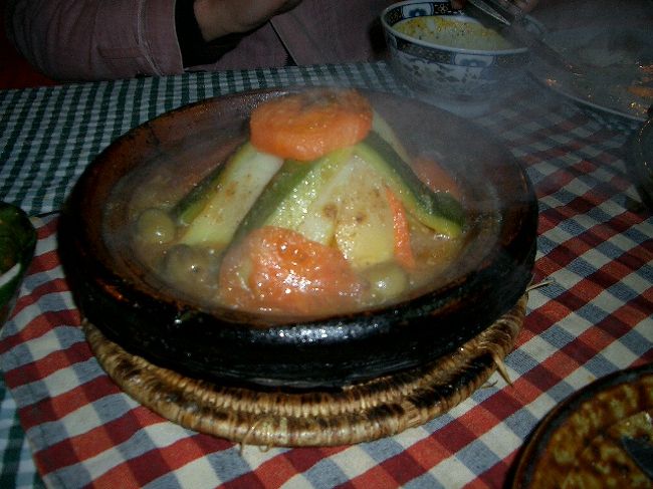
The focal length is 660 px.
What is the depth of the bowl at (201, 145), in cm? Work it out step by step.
Endpoints: (64, 234), (537, 234)
Physical span ≈ 29.5 cm
Span in pixels = 537 - 64 = 473 px
Distance from the camera = focal length * physical span / span in pixels = 660 * 29.5 / 473 = 41.2 cm
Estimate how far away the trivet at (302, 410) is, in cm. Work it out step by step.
Endpoints: (84, 335), (526, 313)
Physical span ≈ 28.7 cm
Span in pixels = sqrt((526 - 84)^2 + (335 - 313)^2) = 443 px
Distance from the camera = focal length * physical span / span in pixels = 660 * 28.7 / 443 = 42.8 cm
